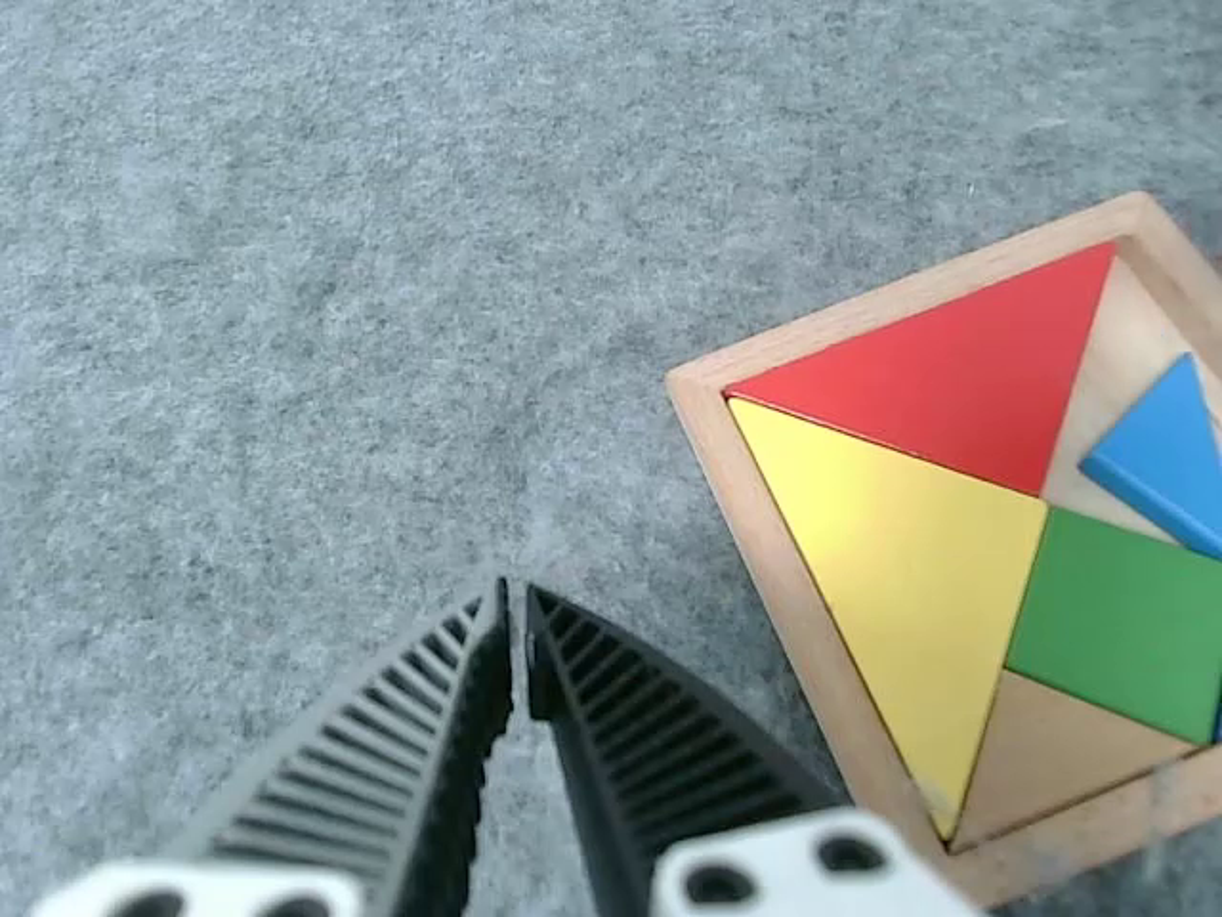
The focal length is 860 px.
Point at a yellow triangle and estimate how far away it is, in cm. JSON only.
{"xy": [919, 549], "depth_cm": 17.8}
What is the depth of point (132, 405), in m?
0.228
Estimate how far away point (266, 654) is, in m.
0.196
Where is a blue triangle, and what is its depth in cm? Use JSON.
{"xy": [1159, 463], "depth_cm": 17.9}
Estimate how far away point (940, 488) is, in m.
0.183
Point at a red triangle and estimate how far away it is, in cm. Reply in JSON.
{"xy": [961, 386], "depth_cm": 19.2}
